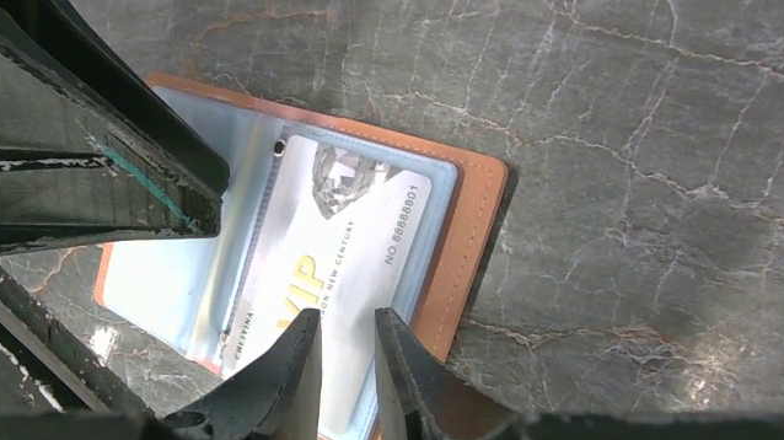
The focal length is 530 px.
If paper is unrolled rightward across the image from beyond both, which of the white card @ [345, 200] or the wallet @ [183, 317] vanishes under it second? The white card.
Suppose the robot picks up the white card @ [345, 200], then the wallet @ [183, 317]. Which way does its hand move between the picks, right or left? Left.
